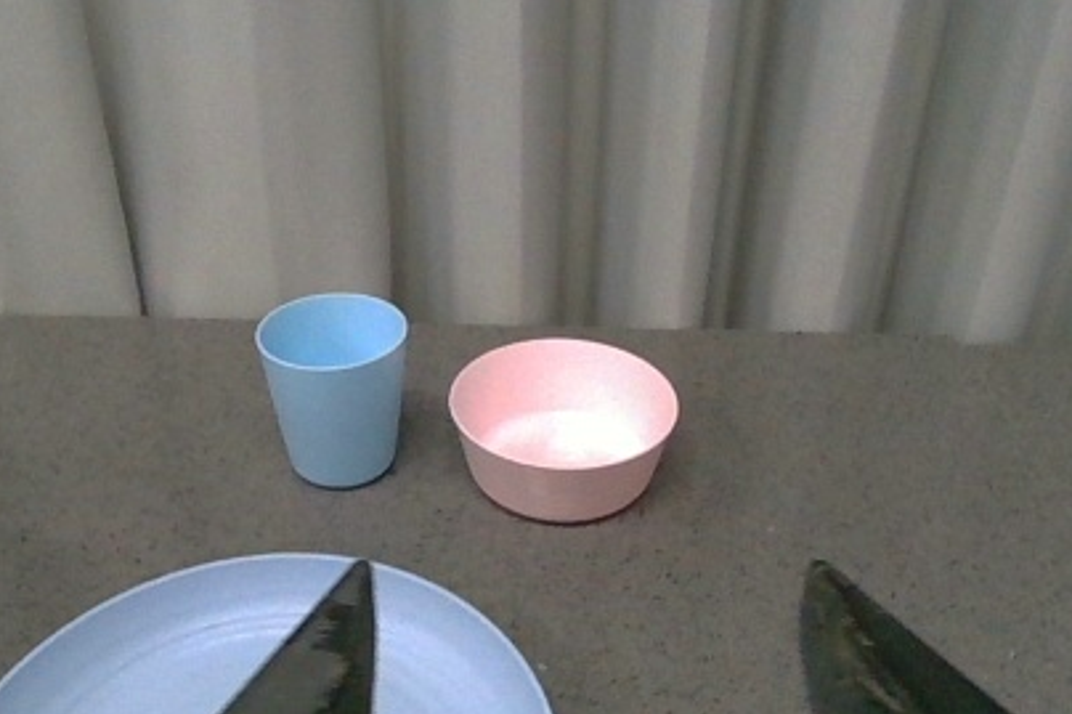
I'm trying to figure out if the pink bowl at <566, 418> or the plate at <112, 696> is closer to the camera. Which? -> The plate.
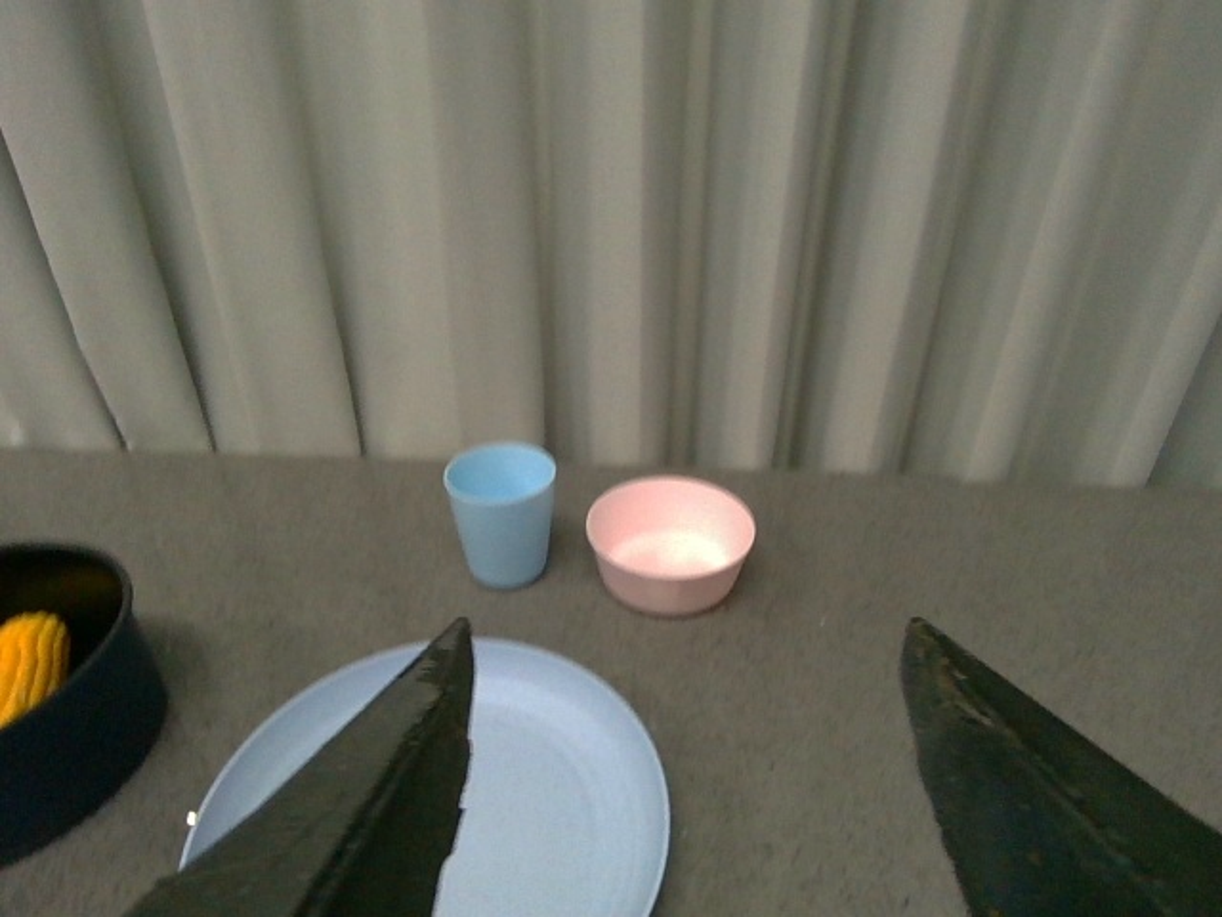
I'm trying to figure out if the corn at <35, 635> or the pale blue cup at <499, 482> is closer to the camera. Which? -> The corn.
